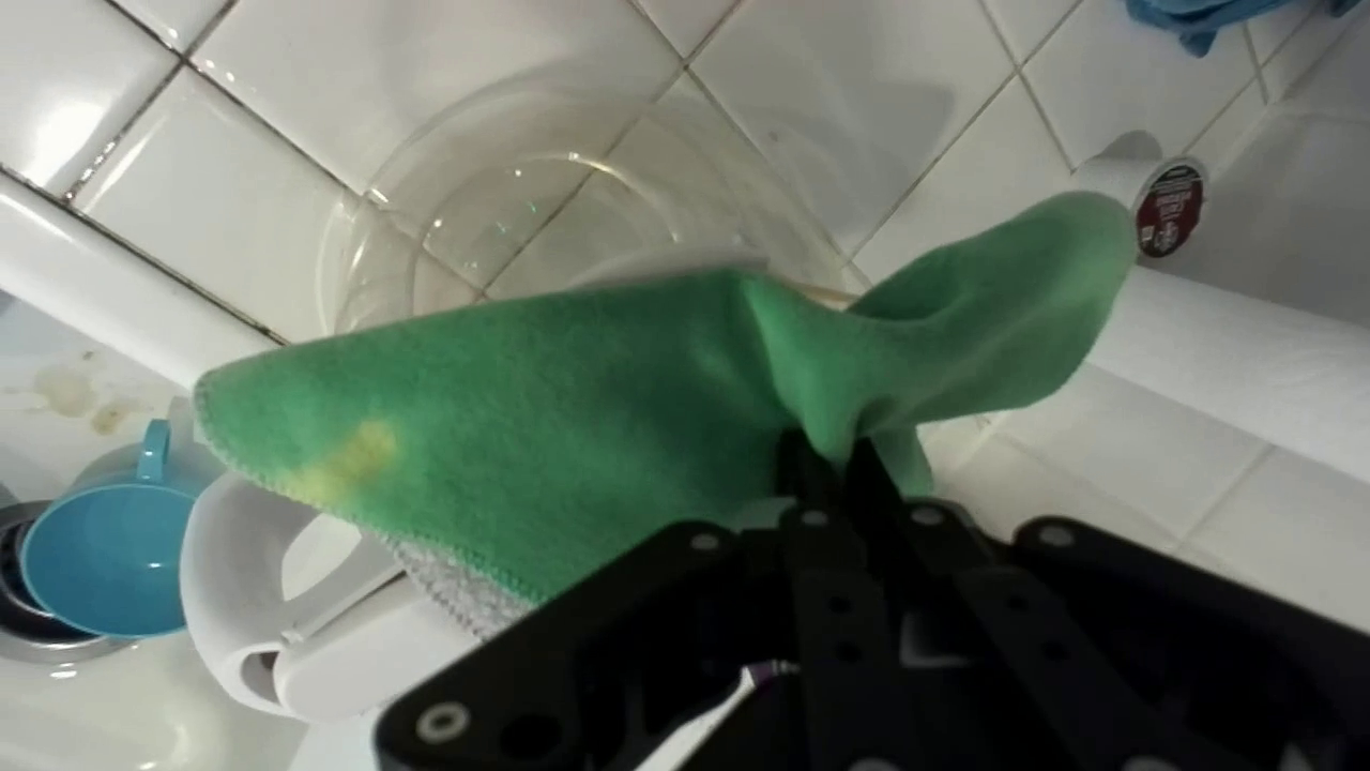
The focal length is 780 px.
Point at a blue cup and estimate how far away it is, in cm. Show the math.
Pixel: (102, 544)
Edges: (92, 633), (137, 445)
Span in pixels = √((137 - 92)² + (633 - 445)²) = 193 px
Real span ≈ 10.5 cm
Depth = focal length · real span / span in pixels = 780 · 10.5 / 193 = 42.4 cm
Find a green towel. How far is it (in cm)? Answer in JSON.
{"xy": [516, 429], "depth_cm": 15.5}
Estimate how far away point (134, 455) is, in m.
0.431
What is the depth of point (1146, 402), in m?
0.372
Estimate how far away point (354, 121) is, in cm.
25.1
